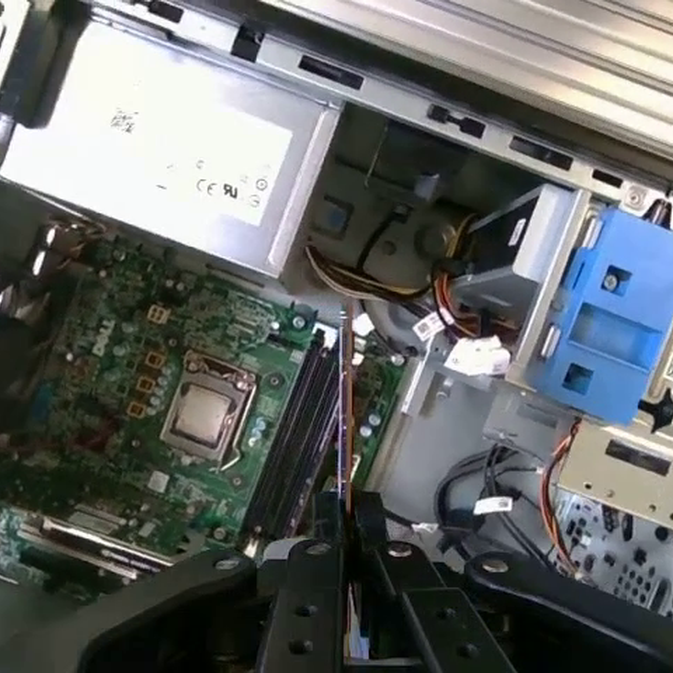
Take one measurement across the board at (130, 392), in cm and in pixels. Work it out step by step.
Real size ≈ 17.4 cm
Edge pixels: (81, 526), (176, 268)
Size in the image = √((176 - 81)² + (526 - 268)²) = 275 px
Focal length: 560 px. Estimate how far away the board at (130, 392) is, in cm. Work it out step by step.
Depth = focal length · real size / size in the image = 560 · 17.4 / 275 = 35.4 cm
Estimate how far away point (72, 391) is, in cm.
38.4
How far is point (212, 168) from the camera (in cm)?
23.6
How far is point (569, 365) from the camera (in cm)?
23.0
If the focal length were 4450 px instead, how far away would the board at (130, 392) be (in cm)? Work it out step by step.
Depth = focal length · real size / size in the image = 4450 · 17.4 / 275 = 281.6 cm
